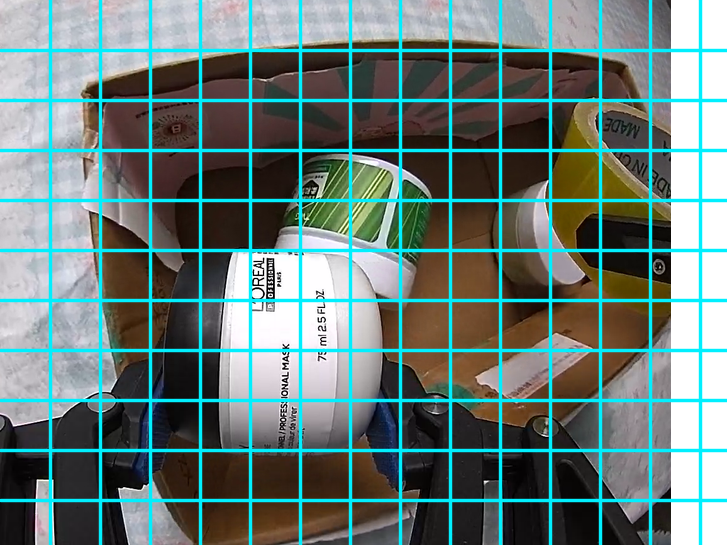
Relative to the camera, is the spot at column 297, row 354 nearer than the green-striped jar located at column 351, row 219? Yes
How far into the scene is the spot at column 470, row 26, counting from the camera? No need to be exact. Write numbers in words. Twenty-six centimetres
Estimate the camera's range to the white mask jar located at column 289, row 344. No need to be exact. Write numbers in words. Seven centimetres
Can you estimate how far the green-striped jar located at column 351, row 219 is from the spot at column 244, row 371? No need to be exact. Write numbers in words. Ten centimetres
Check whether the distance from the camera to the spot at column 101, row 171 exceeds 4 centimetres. Yes
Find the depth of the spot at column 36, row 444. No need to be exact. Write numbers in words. Six centimetres
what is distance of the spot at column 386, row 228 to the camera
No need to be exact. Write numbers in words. Sixteen centimetres
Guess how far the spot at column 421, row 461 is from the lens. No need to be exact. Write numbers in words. Seven centimetres
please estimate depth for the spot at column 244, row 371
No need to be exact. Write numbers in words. Seven centimetres
